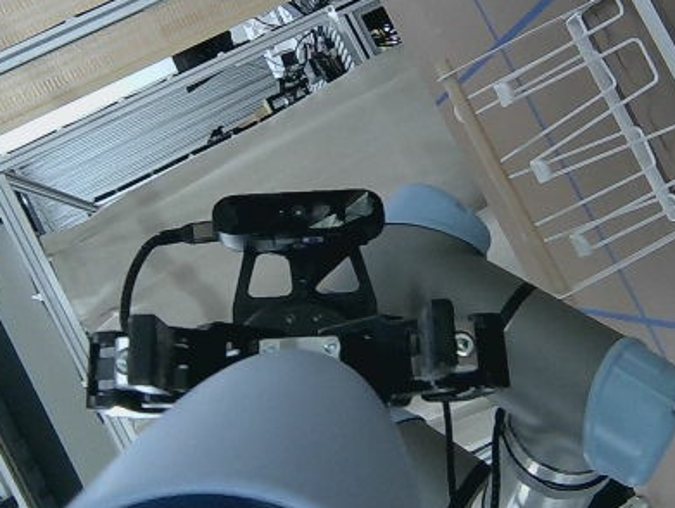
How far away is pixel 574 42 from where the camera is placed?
772 millimetres

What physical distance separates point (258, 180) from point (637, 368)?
1481 millimetres

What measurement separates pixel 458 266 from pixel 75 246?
1557 mm

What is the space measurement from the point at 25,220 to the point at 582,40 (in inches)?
61.56

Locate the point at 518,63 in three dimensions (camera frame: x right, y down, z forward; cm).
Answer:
(22.8, -24.0, 97.9)

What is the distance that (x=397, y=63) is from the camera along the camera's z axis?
1.867 metres

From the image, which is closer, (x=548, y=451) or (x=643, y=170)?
(x=548, y=451)

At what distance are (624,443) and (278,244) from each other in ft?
0.747

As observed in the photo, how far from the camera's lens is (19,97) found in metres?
1.840

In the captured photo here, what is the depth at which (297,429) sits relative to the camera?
0.518 feet

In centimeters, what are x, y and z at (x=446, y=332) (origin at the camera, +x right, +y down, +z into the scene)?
(4.1, 3.0, 30.4)

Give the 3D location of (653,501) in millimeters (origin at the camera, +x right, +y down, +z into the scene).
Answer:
(536, 419, 1371)

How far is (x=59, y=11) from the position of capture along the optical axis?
5.719 feet

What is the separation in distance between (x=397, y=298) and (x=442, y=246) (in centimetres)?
4.8

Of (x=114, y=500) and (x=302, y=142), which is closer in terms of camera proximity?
(x=114, y=500)

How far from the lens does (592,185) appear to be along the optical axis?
95.5 centimetres

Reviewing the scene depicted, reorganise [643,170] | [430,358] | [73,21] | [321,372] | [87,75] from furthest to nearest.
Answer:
[87,75] > [73,21] > [643,170] > [430,358] > [321,372]

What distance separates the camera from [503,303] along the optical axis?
49.5 centimetres

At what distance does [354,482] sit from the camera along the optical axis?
0.148 m

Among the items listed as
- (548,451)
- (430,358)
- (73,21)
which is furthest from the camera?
(73,21)

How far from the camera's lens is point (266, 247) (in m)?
0.412

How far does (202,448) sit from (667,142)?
708mm

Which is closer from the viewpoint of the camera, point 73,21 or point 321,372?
point 321,372
